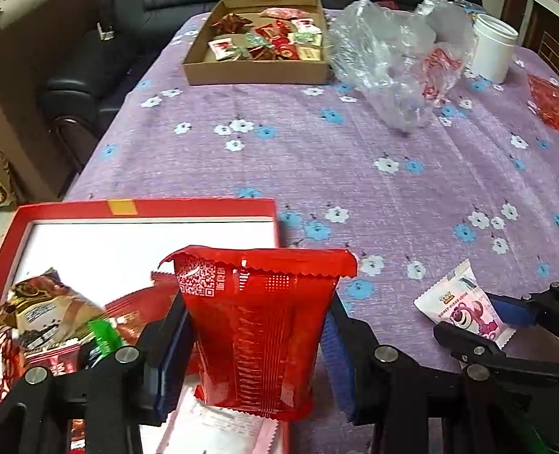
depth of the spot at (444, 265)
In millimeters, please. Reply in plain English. Around 254 mm.
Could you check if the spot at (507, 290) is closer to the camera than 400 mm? yes
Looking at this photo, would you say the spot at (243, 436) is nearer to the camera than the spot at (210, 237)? yes
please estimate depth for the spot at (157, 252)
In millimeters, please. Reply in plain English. Roughly 255 mm.
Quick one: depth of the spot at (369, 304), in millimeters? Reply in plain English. That's 237 mm.
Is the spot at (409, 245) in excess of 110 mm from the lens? yes
